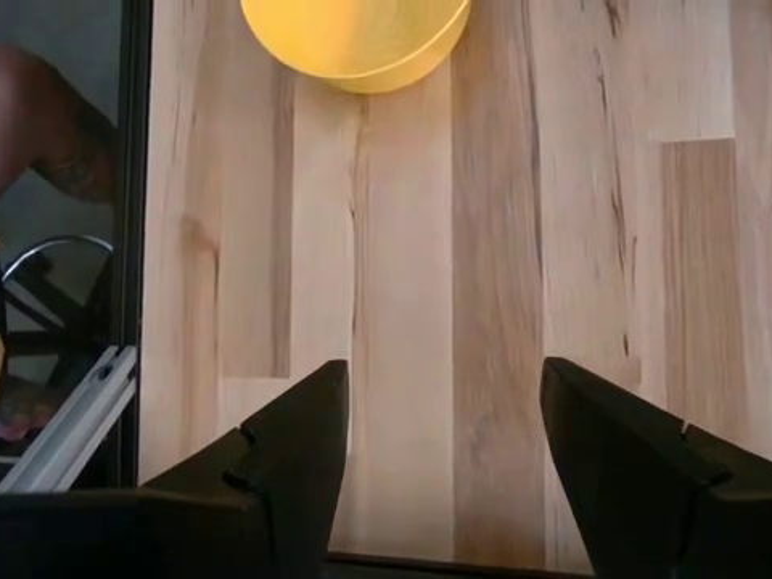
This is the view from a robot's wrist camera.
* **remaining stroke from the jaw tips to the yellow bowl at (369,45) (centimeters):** 21.3
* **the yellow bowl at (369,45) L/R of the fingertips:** left
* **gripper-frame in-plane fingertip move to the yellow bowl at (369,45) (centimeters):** left by 2.8, then up by 8.1
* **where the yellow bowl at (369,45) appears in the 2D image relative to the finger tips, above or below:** above
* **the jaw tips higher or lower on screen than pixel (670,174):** lower
